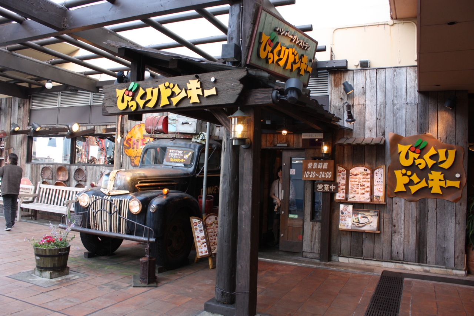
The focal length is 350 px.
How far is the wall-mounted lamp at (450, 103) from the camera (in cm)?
571.1
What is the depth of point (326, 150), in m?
6.375
